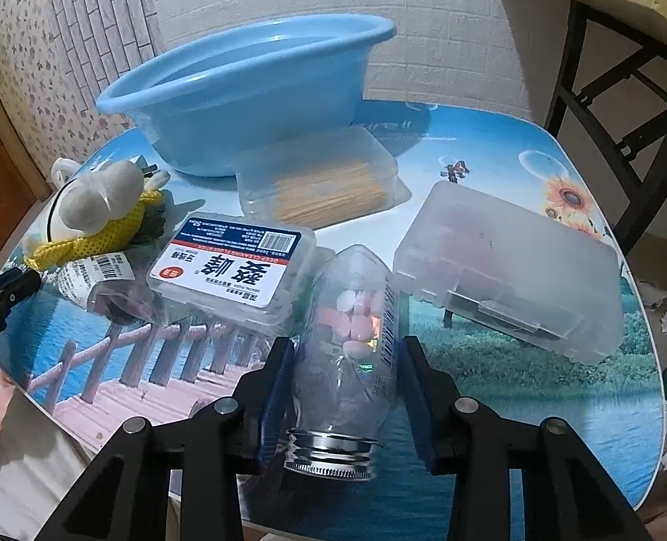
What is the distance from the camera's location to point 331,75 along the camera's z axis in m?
0.164

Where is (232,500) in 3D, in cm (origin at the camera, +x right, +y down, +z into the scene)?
(-2.1, 4.8, 5.0)

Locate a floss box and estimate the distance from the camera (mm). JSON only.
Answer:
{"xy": [233, 269], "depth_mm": 134}

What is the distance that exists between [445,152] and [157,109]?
0.206 m

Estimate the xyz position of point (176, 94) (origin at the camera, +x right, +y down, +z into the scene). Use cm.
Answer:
(-7.9, -8.8, 12.5)

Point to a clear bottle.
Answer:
(351,330)

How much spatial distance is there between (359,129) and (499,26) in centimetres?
62.4

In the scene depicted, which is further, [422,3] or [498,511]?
[422,3]

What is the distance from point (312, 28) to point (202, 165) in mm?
212

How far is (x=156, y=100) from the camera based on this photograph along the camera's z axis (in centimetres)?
12.7

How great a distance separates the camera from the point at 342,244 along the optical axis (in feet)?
0.560

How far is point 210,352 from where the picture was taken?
13.7 centimetres

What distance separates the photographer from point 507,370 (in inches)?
4.62

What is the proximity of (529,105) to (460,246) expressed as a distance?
746 millimetres

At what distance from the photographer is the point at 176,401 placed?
122mm

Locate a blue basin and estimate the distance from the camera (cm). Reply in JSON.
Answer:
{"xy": [243, 90], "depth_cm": 14.4}

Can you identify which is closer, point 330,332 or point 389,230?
point 330,332

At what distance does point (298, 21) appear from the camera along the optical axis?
26.9 centimetres

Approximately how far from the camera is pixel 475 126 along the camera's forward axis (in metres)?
0.251

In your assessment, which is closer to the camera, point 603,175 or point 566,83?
point 566,83
